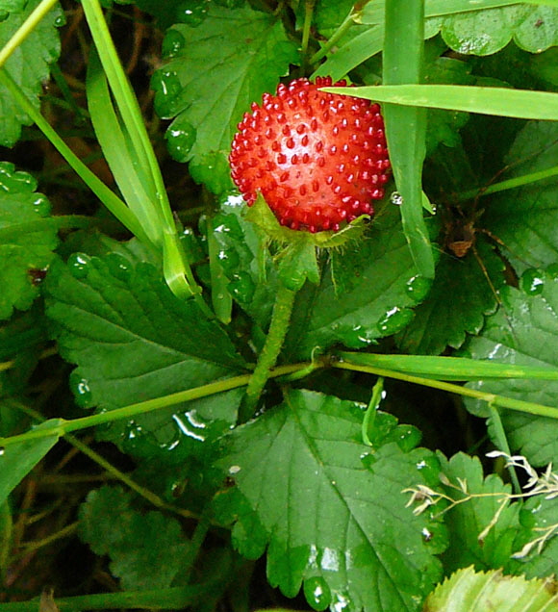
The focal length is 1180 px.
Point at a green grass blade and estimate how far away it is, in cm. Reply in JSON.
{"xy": [118, 150], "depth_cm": 10.1}
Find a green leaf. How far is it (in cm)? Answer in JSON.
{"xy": [331, 504], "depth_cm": 9.8}
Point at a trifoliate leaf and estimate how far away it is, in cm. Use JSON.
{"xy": [139, 350], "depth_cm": 10.1}
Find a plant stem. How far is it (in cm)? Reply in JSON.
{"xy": [268, 351], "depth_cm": 9.7}
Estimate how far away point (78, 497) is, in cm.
11.6
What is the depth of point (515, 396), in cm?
10.4
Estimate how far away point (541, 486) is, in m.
0.10
